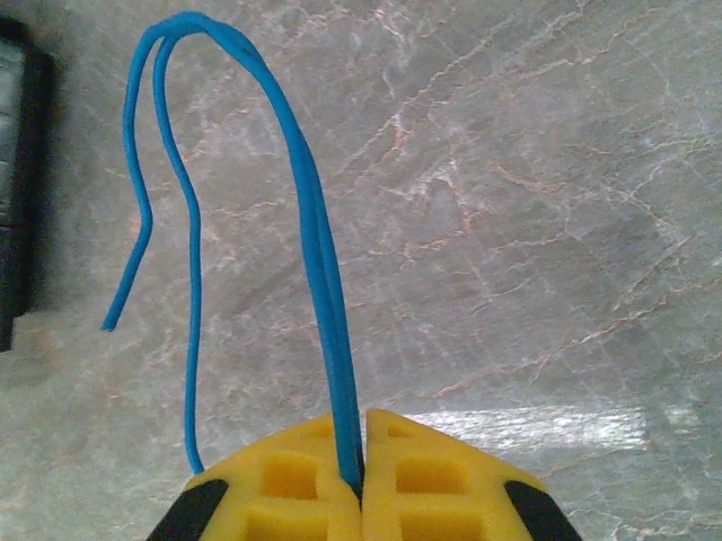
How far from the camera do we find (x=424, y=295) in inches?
8.17

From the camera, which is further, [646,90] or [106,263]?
[106,263]

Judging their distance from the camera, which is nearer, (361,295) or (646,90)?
(646,90)

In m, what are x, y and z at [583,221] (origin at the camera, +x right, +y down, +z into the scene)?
(0.085, -0.018, 0.170)

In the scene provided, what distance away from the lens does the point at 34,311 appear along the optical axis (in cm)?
37.6

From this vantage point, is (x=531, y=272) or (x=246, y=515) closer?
(x=246, y=515)

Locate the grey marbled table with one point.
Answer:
(542, 204)

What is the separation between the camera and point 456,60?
0.178 meters

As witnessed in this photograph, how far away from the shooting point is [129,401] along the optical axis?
0.341 m

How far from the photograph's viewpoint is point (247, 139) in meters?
0.233

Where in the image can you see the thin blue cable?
[313, 225]

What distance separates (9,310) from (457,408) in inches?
13.65

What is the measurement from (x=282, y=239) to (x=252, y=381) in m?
0.097

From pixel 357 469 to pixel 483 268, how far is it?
139 mm

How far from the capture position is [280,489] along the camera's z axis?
71 millimetres

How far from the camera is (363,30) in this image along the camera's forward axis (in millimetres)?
192

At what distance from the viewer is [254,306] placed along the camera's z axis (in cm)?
25.8

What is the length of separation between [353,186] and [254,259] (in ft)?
0.253

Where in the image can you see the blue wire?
[320,259]

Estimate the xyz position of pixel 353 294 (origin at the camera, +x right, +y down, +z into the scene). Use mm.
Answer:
(-6, 14, 225)
